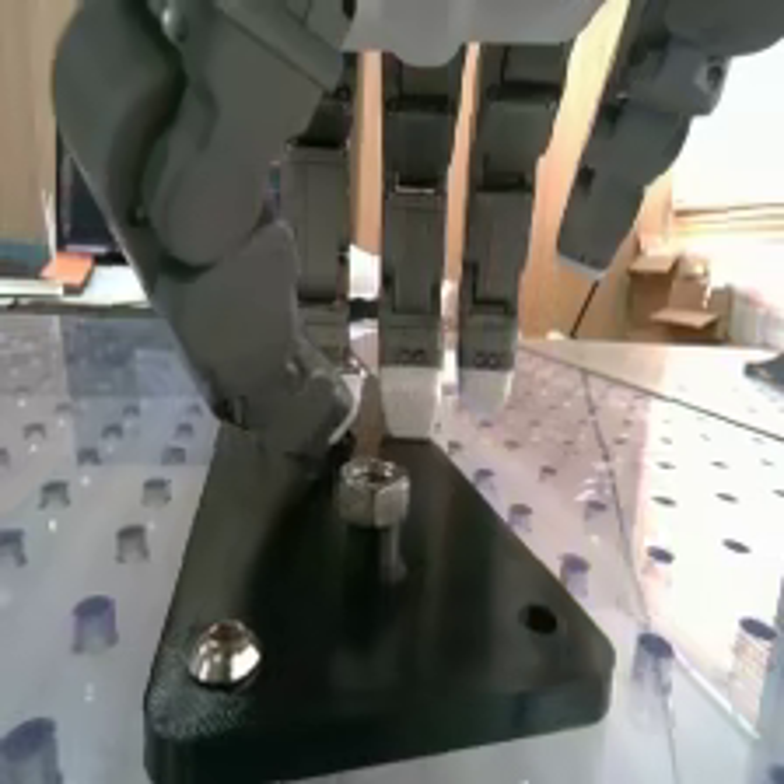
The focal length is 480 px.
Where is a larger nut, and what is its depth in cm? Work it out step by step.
Position in the image: (372, 495)
Endpoints: (341, 493), (407, 493)
Size in pixels = 407 - 341 = 66 px
Actual size ≈ 1.2 cm
Distance from the camera = focal length * actual size / size in pixels = 480 * 1.2 / 66 = 8.7 cm
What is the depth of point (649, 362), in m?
0.450
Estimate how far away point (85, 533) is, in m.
0.110
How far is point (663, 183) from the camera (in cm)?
328.4
